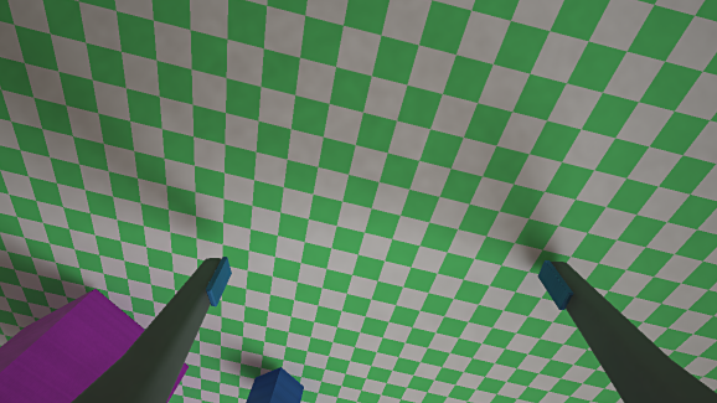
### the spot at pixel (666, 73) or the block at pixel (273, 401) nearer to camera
spot at pixel (666, 73)

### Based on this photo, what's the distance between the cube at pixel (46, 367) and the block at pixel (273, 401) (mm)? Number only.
80

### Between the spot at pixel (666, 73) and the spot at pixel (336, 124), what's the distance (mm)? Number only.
82

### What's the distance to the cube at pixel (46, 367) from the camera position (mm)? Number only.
107

